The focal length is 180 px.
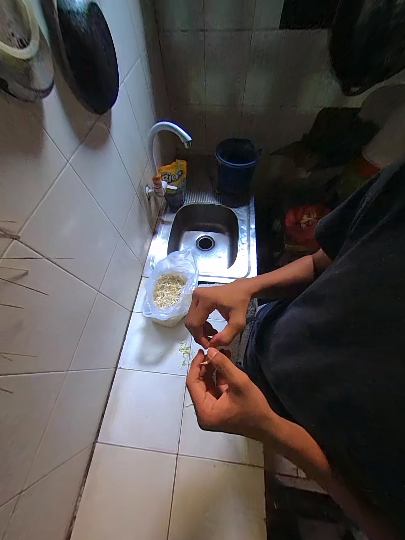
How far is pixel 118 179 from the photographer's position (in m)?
0.612

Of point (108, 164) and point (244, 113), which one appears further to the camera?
point (244, 113)

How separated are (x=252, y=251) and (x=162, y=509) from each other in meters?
0.931

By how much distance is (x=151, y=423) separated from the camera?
1.886 feet

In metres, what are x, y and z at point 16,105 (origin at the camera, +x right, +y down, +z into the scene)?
(-0.297, -0.265, 0.291)

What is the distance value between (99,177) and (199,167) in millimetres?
806

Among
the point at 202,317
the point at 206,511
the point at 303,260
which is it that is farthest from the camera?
the point at 206,511

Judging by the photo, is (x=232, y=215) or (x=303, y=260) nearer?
(x=303, y=260)

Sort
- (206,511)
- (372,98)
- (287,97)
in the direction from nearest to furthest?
1. (206,511)
2. (287,97)
3. (372,98)

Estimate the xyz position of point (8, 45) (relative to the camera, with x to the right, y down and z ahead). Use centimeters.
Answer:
(-25.8, -29.8, 24.1)

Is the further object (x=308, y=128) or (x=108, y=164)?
(x=308, y=128)

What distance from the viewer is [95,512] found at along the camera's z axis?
487mm

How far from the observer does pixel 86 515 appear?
48.3cm

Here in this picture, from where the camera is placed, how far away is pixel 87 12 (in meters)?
0.342

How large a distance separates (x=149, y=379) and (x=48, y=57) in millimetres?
798

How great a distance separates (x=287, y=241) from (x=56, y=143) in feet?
3.389

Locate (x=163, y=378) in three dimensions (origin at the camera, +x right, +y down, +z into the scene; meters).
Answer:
(-0.135, 0.375, 0.628)

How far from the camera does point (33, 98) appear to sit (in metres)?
0.286

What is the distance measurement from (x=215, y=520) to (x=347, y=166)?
152.7 centimetres

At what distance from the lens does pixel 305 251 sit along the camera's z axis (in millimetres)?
1044

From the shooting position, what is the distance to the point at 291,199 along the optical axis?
1.073 m

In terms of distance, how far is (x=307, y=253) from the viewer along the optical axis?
3.439 feet

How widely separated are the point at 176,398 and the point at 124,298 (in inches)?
15.70
